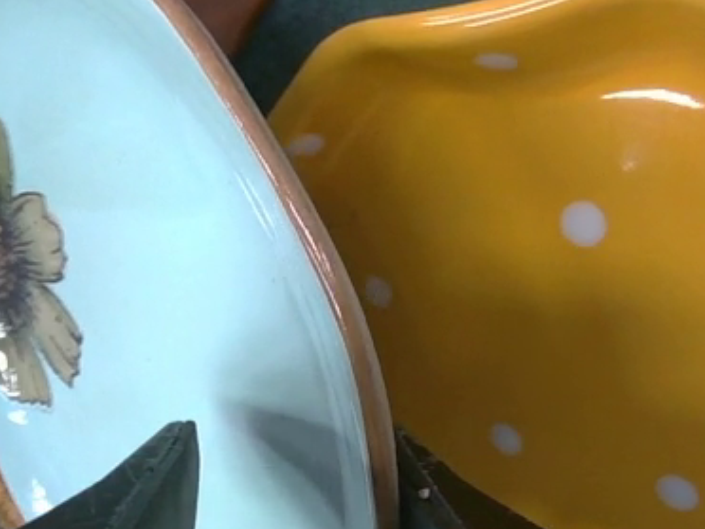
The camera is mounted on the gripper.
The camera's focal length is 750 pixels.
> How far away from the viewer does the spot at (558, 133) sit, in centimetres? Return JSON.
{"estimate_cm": 12.3}
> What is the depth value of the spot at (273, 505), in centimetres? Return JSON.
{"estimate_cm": 15.0}
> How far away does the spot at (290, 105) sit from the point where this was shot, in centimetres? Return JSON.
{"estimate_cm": 13.7}
